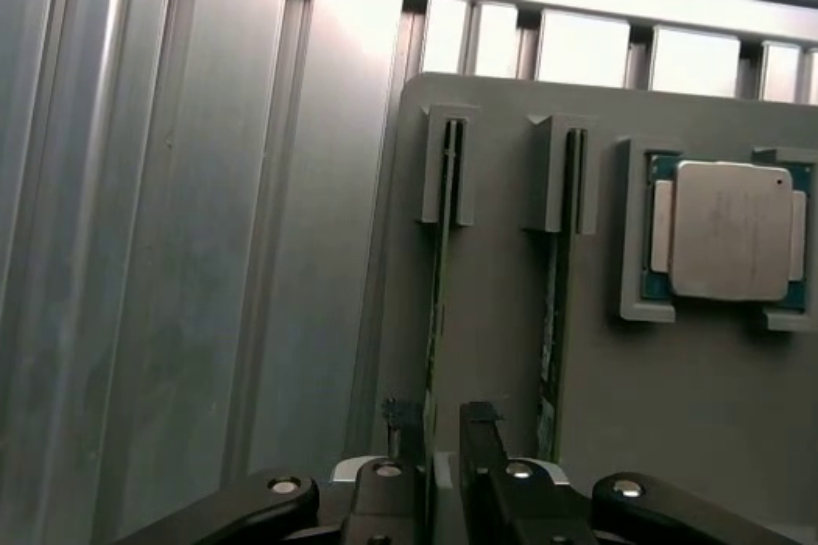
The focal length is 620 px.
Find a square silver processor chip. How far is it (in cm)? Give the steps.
Pixel: (733, 209)
Edges: (729, 299), (734, 164)
Size in pixels = √((734 - 729)² + (299 - 164)²) = 135 px
True size ≈ 4.2 cm
Depth = focal length · true size / size in pixels = 620 · 4.2 / 135 = 19.3 cm
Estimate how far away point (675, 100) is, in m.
0.206
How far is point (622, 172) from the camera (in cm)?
19.8
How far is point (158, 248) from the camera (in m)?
0.206
